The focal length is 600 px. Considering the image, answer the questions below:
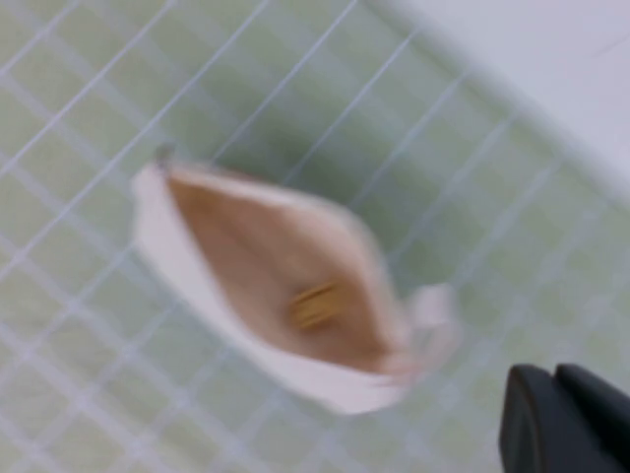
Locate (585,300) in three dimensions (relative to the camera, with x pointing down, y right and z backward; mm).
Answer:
(39, 209, -464)

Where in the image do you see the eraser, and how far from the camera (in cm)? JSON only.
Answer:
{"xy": [315, 304], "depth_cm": 37.7}

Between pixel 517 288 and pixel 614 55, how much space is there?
0.569ft

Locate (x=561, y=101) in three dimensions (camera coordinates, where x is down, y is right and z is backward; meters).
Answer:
(-0.107, 0.180, -0.436)

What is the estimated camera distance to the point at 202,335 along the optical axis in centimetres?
41.0

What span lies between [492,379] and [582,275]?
110 millimetres

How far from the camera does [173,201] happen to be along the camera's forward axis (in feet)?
1.080

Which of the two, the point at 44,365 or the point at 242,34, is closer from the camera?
the point at 44,365

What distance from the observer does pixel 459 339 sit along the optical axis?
1.452ft

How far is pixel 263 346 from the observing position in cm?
31.8

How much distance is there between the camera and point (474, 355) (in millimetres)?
442

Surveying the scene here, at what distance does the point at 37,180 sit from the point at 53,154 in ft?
0.069

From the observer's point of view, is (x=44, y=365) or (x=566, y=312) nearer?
(x=44, y=365)

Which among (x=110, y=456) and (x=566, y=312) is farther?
(x=566, y=312)

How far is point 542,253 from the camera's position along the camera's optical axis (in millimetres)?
463

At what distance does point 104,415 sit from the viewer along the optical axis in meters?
0.391

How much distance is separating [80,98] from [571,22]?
12.93 inches

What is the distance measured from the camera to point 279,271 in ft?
1.273
